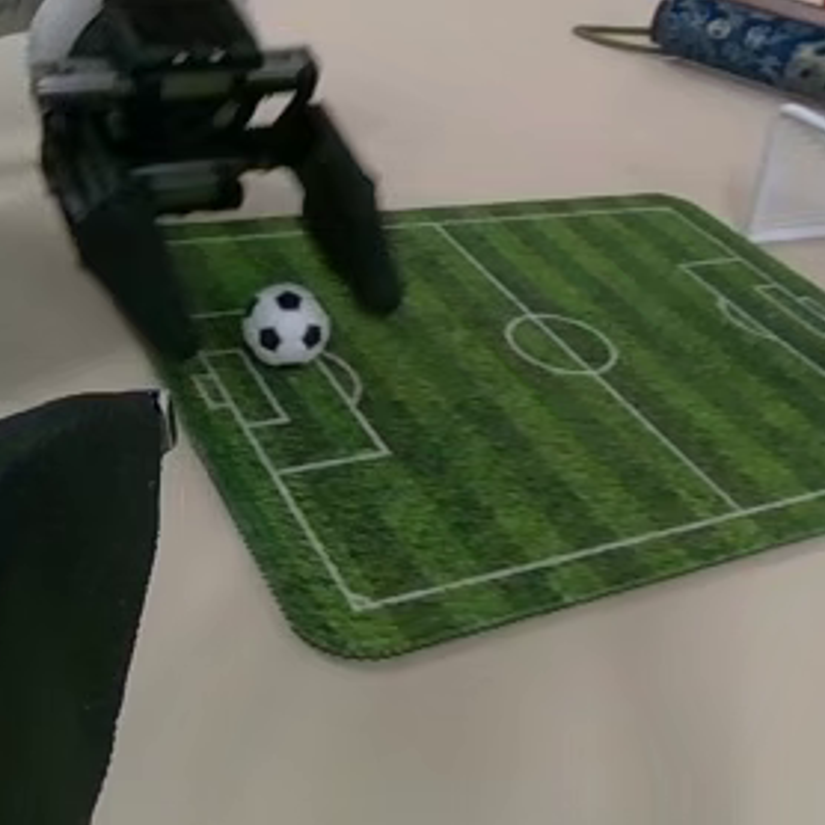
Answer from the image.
Q: Does the ball near [286, 324] measure wider than 50mm across?
A: no
Q: So how far away from us is the ball near [286, 324] in this picture?
A: 308mm
